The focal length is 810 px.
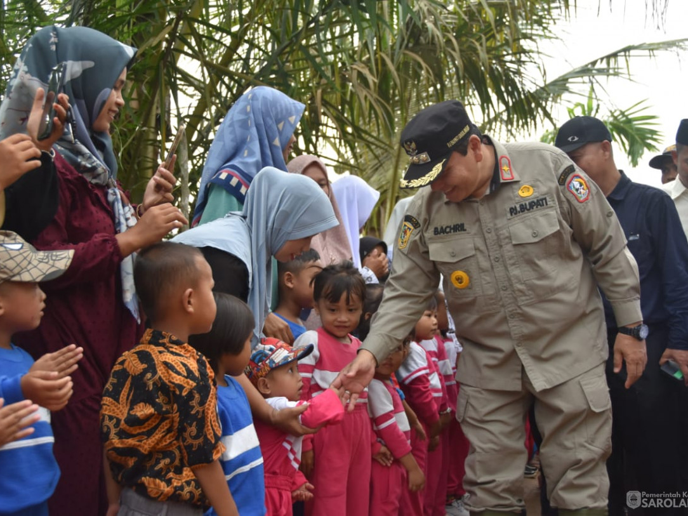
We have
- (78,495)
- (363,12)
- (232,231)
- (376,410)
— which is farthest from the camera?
(363,12)

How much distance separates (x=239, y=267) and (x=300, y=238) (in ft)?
1.08

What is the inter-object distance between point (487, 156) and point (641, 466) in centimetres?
192

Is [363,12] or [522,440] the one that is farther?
[363,12]

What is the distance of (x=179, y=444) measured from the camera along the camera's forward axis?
2302mm

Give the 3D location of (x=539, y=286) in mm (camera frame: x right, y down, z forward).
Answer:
(793, 116, 3281)

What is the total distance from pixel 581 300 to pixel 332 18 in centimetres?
264

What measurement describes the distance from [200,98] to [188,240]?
8.51 ft

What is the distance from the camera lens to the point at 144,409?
2234 mm

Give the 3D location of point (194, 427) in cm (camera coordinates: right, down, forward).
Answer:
(-42, 47, 225)

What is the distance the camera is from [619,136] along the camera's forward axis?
14375mm

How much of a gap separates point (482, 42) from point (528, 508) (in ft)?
13.6

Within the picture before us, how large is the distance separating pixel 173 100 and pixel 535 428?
2964 mm

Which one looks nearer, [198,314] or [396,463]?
[198,314]

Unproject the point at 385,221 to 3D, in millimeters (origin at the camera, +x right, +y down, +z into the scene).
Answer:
(503, -438, 9760)

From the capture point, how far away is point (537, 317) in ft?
10.8

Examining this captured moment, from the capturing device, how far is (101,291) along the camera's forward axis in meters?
2.59

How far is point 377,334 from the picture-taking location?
345 cm

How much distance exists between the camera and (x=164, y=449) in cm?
229

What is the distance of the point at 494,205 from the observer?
3.38 m

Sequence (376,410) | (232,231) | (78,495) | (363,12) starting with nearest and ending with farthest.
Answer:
(78,495) → (232,231) → (376,410) → (363,12)

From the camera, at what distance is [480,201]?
11.1ft

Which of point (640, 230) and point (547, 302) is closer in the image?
point (547, 302)
